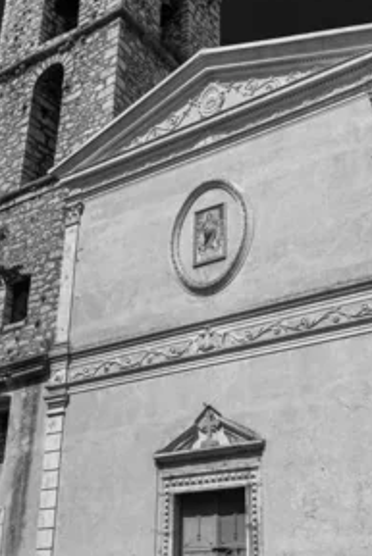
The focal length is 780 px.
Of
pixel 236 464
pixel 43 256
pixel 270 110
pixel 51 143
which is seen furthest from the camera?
pixel 51 143

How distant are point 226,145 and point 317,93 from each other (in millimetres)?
1846

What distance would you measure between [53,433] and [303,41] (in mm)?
7897

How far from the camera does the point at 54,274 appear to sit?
16.0 meters

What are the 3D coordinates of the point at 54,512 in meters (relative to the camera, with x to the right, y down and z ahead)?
(-2.13, 3.81, 12.65)

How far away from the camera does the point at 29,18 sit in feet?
72.2

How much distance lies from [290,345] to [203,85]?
5681 mm

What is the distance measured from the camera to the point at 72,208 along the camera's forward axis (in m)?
15.6

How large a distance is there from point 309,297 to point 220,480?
9.58 ft

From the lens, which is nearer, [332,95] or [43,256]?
[332,95]

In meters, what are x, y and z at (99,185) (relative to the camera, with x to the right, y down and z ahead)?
(-1.72, -1.83, 15.34)

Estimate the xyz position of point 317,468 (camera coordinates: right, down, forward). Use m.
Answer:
(1.73, 2.51, 10.24)

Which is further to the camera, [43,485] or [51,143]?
[51,143]

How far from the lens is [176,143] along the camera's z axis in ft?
46.9

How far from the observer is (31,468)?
1337 cm

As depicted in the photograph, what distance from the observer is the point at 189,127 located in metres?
14.1

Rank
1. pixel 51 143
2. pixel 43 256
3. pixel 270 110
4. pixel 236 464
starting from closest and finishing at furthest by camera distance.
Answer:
pixel 236 464
pixel 270 110
pixel 43 256
pixel 51 143

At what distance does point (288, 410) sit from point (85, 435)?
12.7ft

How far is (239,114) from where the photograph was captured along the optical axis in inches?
531

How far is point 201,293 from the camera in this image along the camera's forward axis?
41.7 feet

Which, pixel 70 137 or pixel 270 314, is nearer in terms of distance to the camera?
pixel 270 314

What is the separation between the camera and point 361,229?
1125 centimetres

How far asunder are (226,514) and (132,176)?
6.68 metres
